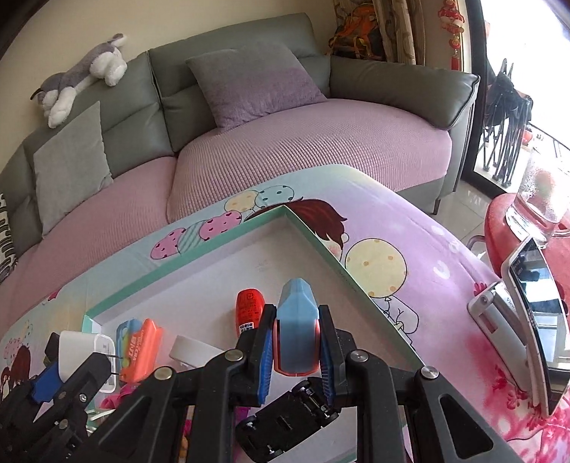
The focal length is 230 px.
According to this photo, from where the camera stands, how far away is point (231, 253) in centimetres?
25.6

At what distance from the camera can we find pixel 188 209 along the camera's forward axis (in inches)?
16.80

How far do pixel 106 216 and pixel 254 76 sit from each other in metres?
0.632

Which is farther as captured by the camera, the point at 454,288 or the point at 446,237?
the point at 446,237

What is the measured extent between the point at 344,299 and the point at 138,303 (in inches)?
9.15

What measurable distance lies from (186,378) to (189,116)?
910 mm

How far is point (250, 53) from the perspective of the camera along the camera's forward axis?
0.679 m

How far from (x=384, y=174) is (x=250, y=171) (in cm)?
29.9

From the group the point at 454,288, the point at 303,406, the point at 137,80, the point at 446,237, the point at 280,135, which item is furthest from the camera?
the point at 137,80

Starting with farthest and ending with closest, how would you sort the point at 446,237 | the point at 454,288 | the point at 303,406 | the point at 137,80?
the point at 137,80 > the point at 446,237 > the point at 454,288 > the point at 303,406

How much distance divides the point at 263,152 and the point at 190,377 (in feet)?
1.524

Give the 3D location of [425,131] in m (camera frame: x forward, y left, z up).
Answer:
(0.530, -0.388, 0.290)

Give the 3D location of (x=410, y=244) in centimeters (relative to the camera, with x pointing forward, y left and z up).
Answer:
(21.8, -13.1, -1.2)

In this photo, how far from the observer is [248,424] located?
0.110 m

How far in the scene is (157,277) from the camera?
0.756 feet

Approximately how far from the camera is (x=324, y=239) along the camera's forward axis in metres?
0.245

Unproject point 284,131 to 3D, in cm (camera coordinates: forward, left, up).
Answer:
(54.4, 0.2, 24.8)

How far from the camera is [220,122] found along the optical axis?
684 mm

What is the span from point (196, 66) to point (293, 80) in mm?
367

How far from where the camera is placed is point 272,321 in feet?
0.317

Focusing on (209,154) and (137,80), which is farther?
(137,80)

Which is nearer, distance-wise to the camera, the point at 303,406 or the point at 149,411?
the point at 149,411

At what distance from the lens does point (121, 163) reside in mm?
707
